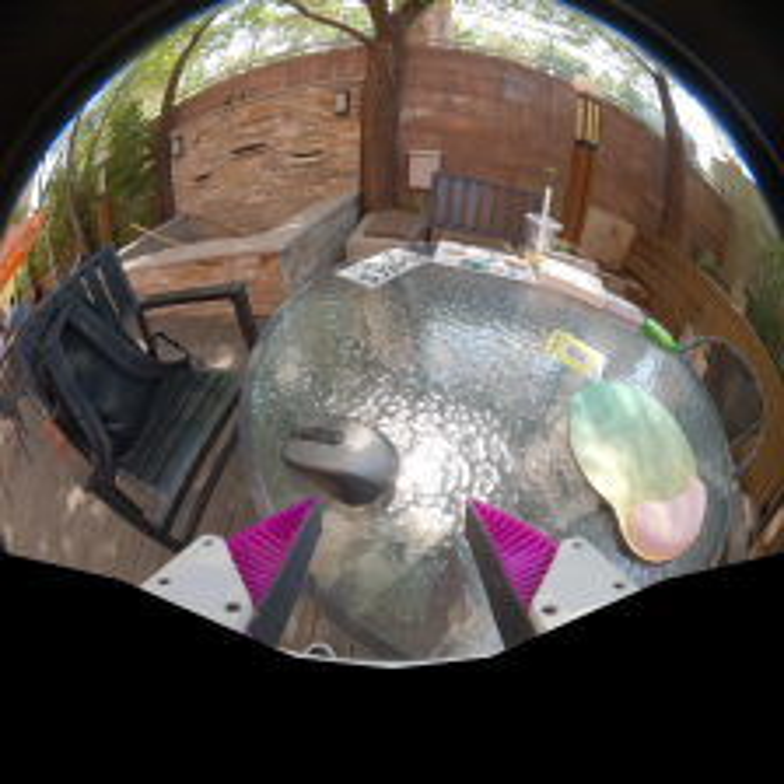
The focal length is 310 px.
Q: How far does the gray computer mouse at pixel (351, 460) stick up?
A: 1.3 inches
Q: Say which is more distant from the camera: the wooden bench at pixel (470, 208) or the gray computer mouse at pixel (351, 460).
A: The wooden bench
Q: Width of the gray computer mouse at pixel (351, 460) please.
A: 2.2 inches
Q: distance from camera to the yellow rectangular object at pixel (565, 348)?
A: 15.0 inches
